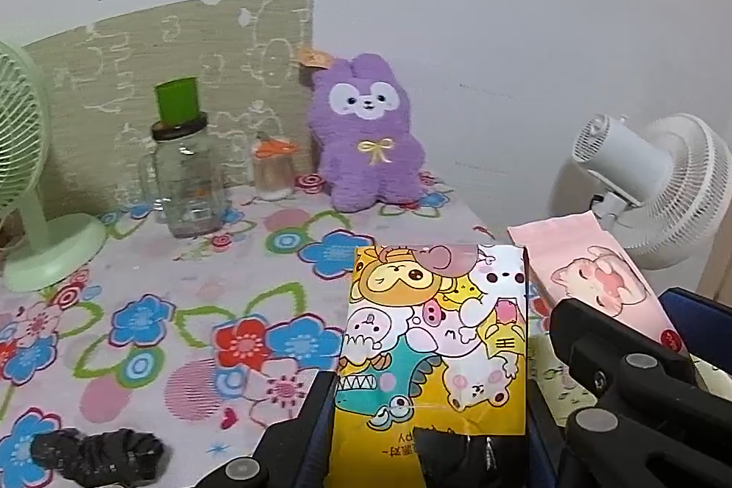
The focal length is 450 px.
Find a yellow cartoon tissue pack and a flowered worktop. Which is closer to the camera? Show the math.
Yellow cartoon tissue pack: at (438, 372), depth ≈ 10.3 cm
Flowered worktop: at (140, 343), depth ≈ 35.0 cm
Compare the depths: 10.3 < 35.0
Closer: yellow cartoon tissue pack
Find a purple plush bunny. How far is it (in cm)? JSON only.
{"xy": [368, 144], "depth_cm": 53.5}
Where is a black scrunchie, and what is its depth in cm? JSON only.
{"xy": [98, 457], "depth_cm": 22.2}
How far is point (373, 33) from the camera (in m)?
0.58
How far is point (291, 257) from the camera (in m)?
0.47
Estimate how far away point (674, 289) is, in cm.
13.5
